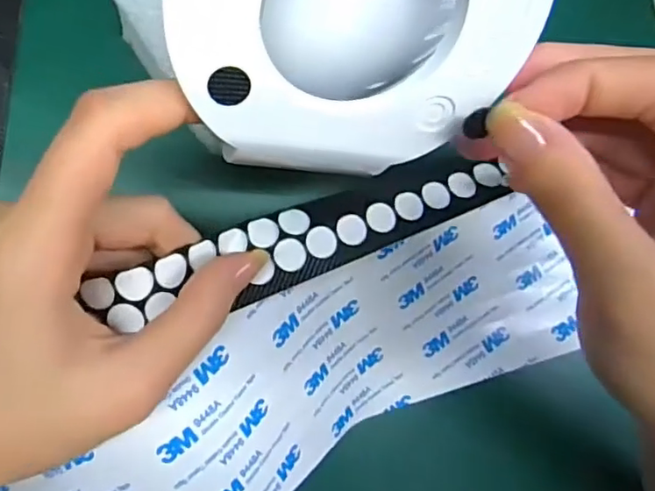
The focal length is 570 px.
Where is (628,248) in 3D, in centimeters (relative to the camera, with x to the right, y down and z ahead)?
(6.5, 0.1, 13.0)

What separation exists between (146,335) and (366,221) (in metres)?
0.076

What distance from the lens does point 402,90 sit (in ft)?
0.479

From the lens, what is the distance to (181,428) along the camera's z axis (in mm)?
169

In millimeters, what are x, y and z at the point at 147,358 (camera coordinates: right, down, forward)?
(-46, 29, 144)

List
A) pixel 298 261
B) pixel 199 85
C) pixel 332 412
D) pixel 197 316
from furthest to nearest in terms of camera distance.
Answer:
pixel 332 412 → pixel 298 261 → pixel 197 316 → pixel 199 85

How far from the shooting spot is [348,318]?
0.701 ft

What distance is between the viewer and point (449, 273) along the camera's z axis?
236 millimetres

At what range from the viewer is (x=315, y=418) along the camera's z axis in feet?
0.698

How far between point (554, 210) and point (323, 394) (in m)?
0.114

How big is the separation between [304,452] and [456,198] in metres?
0.106

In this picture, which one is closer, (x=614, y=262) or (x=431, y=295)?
(x=614, y=262)

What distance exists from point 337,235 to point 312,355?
0.052 metres

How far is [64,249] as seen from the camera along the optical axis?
124mm

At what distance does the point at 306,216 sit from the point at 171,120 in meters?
0.059

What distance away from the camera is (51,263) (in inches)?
4.78

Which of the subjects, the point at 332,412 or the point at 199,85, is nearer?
the point at 199,85

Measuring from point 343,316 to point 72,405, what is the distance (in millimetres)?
105

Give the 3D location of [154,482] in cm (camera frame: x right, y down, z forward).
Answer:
(-5.2, 7.2, 17.0)

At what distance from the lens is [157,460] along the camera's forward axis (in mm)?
168

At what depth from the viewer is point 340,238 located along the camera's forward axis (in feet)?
0.589

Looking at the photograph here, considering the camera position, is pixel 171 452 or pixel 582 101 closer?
pixel 582 101

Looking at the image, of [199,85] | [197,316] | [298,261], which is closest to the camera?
[199,85]
